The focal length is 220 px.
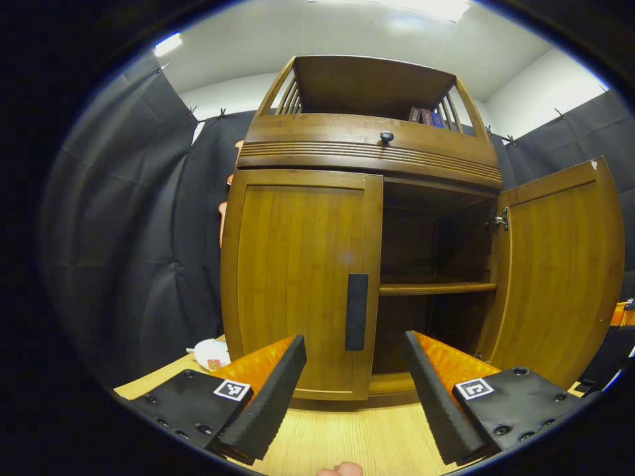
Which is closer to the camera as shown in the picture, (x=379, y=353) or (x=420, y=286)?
(x=420, y=286)

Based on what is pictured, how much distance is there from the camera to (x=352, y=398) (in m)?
0.311

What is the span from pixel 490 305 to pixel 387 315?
0.416m

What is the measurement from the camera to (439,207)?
1.765 feet

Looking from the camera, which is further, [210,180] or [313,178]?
[210,180]

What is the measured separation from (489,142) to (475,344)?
0.577 meters

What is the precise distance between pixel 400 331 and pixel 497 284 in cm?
47.7

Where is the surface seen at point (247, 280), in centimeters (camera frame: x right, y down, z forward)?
(-12.4, 8.3, 35.0)

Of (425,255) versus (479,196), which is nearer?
(479,196)

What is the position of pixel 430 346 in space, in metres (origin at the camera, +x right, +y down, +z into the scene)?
(0.070, 0.081, 0.106)

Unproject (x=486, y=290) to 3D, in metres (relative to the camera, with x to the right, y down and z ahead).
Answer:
(0.345, 0.127, 0.324)

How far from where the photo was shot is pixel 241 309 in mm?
346

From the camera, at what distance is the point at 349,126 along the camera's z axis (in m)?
0.372

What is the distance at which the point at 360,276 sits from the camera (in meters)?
0.305

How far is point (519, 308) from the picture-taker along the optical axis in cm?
22.8

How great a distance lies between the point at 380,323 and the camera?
69.4 cm

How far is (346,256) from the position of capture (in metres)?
0.345

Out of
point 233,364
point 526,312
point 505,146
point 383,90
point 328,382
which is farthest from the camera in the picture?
point 505,146

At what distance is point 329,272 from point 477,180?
0.368m

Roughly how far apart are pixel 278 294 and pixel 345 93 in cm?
87.1

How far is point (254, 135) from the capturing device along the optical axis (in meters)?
0.386

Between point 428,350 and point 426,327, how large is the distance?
0.737 metres

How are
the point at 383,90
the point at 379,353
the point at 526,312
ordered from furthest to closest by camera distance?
the point at 383,90, the point at 379,353, the point at 526,312
